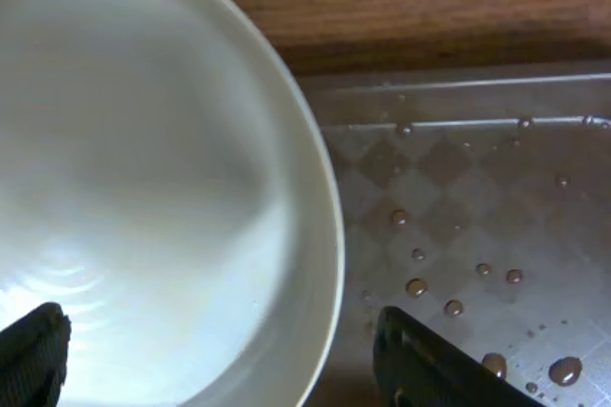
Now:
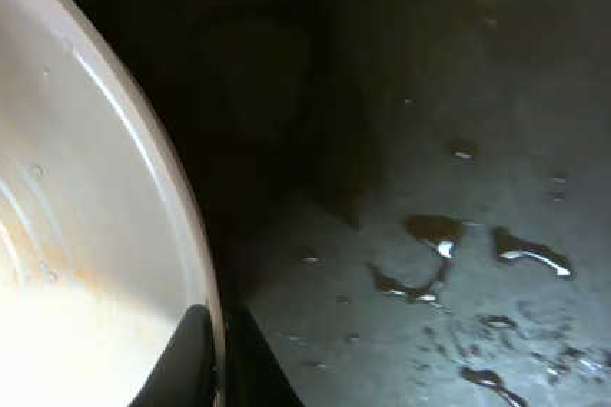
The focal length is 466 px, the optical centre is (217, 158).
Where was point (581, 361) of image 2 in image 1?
out of view
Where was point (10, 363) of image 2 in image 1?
out of view
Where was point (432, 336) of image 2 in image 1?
out of view
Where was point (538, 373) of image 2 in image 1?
out of view
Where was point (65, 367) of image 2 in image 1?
out of view
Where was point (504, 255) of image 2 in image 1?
out of view
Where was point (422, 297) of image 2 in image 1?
out of view
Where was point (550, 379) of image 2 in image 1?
out of view
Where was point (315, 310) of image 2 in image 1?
out of view
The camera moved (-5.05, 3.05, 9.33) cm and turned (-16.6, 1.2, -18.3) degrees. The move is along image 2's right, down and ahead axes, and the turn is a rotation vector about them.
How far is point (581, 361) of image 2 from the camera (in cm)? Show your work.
Same point in image 1: out of view, so can't triangulate
Estimated depth ~ 8.8 cm
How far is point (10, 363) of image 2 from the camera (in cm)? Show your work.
Same point in image 1: out of view, so can't triangulate
Estimated depth ~ 12.1 cm
